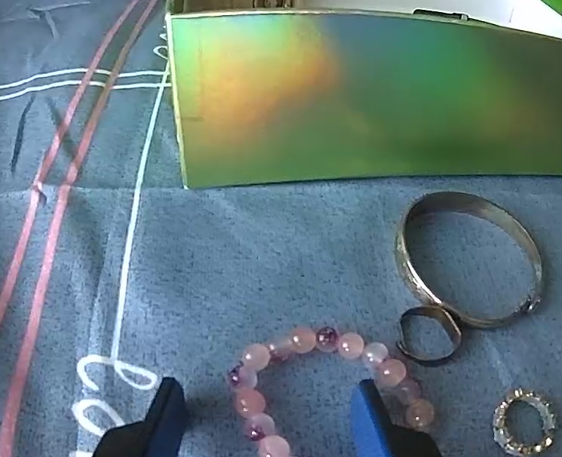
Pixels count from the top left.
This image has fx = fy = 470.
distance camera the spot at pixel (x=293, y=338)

5.4 inches

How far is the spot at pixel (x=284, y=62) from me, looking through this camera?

5.6 inches

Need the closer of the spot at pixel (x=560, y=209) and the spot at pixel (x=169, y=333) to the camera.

the spot at pixel (x=169, y=333)

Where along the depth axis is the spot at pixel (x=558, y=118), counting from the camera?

6.8 inches

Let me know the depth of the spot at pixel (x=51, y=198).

6.9 inches

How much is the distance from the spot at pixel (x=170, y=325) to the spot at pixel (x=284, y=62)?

3.6 inches

